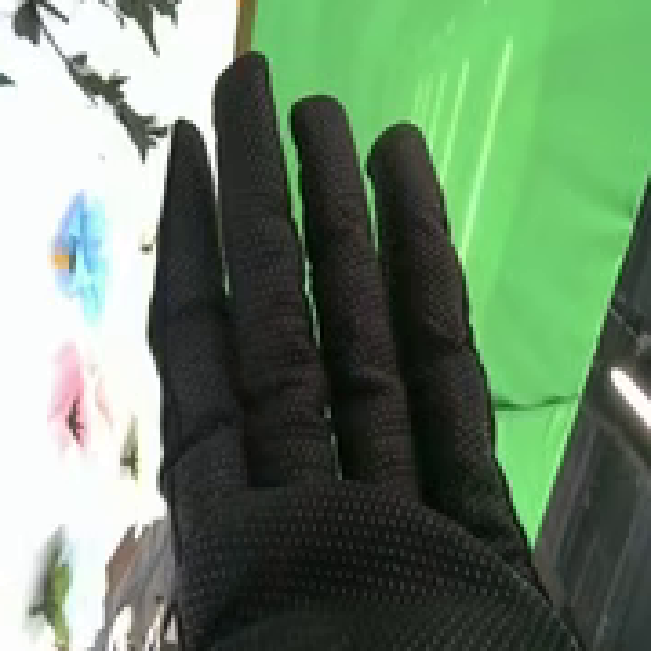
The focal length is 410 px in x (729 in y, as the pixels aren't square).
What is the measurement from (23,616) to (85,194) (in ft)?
0.50

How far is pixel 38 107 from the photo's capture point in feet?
0.67

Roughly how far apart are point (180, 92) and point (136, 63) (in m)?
0.06

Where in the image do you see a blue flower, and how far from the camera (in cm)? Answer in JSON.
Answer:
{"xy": [81, 256], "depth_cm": 25.2}

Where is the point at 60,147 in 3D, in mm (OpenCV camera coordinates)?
(-142, -54, 222)

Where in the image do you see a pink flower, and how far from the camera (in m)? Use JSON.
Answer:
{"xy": [78, 398], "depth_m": 0.268}

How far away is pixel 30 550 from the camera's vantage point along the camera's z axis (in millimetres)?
257

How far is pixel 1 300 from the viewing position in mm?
204

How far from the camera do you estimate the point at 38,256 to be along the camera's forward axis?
22.1cm

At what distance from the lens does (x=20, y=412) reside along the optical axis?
0.23 m

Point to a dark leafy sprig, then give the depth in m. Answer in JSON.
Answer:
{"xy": [107, 92], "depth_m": 0.251}

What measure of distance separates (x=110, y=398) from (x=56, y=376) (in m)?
0.07

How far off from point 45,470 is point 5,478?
0.03m

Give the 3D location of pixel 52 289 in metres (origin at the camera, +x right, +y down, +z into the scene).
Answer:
(-0.153, -0.012, 0.236)

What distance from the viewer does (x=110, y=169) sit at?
0.27 meters

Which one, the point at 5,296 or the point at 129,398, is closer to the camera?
the point at 5,296

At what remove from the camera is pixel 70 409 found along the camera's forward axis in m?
0.27

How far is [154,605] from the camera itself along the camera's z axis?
98.60 inches
